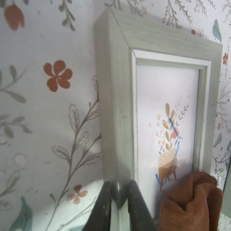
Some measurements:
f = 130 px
- Give the up/down error between the gripper's forward axis and the cloth seen at [190, 206], measured in the wrist camera view. No need to be exact. Say it as you would aloud.
- Down: five centimetres
- Does the cloth seen at [190, 206] appear on the left or right relative to the tool tip?
- Right
